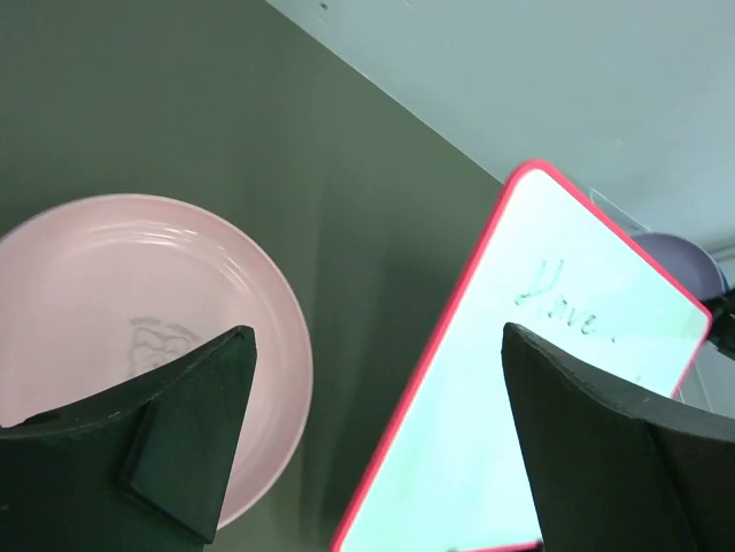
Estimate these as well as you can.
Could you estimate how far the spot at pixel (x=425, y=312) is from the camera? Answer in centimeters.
48.2 centimeters
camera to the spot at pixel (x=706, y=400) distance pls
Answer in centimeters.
81.6 centimeters
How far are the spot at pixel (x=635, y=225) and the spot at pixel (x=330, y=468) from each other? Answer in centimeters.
74.8 centimeters
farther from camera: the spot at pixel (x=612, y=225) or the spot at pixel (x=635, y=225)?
the spot at pixel (x=635, y=225)
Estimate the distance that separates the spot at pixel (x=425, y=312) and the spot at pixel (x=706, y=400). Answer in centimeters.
67.8 centimeters
